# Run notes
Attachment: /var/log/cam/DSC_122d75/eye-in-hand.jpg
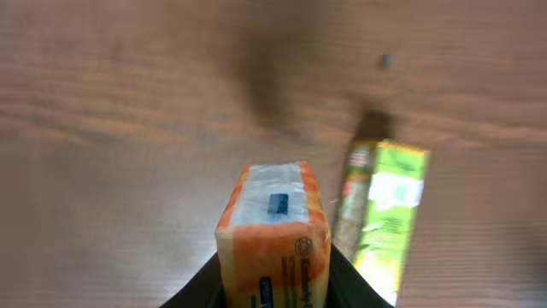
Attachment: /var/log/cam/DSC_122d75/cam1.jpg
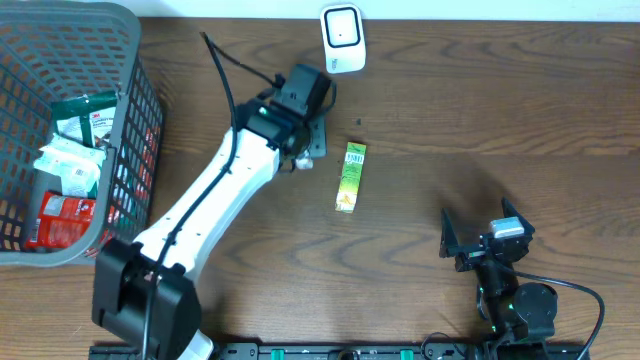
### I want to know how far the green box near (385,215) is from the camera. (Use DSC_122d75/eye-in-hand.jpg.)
Depth: 19.5 cm.

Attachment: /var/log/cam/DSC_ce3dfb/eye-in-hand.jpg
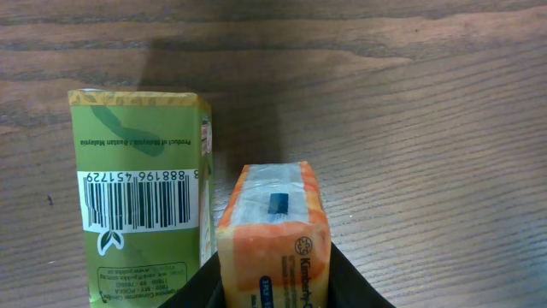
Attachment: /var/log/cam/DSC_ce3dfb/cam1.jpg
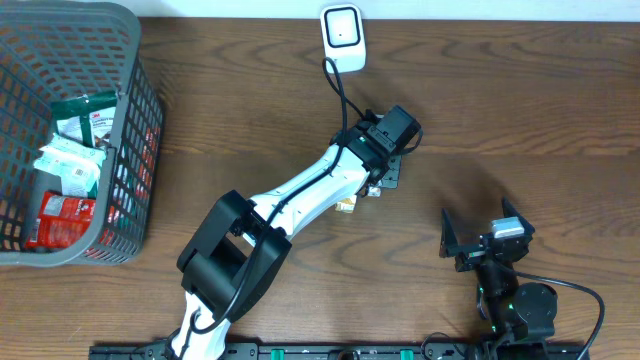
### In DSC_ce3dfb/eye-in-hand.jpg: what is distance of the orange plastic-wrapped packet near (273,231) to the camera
Somewhere near 6.5 cm.

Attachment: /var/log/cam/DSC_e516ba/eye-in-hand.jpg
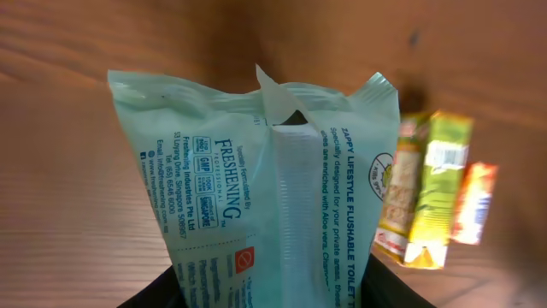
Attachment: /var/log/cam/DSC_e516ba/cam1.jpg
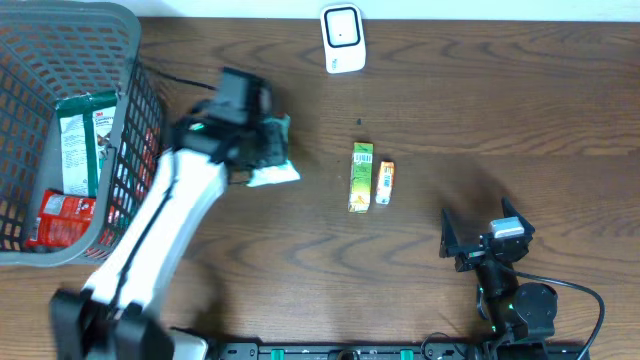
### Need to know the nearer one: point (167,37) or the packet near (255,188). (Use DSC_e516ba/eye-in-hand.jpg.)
The packet near (255,188) is closer to the camera.

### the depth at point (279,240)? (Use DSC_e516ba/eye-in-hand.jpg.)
Around 6.9 cm.

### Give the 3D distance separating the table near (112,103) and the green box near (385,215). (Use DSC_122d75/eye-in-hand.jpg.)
Just about 23.1 cm.

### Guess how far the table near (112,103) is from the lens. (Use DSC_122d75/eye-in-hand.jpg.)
The camera is 22.9 cm from the table near (112,103).

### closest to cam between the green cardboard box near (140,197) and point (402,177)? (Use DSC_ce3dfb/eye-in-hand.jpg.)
The closer one is the green cardboard box near (140,197).

